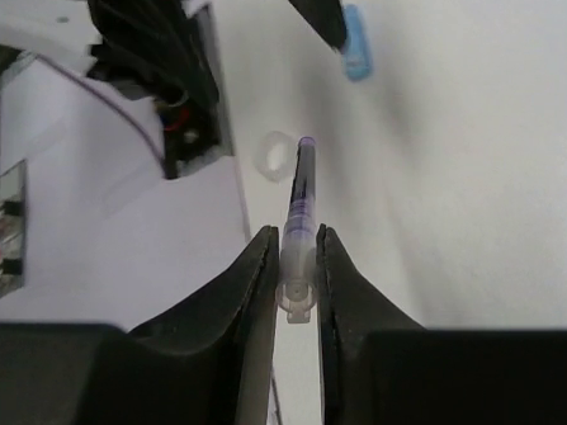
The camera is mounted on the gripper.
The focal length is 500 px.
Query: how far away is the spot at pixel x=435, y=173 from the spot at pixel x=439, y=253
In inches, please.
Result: 2.8 in
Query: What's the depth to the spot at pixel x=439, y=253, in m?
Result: 0.418 m
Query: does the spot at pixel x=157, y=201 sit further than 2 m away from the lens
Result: no
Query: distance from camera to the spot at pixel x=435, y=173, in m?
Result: 0.431 m
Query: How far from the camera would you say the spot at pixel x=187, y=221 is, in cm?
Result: 62.8 cm
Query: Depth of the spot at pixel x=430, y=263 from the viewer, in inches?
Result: 16.6 in
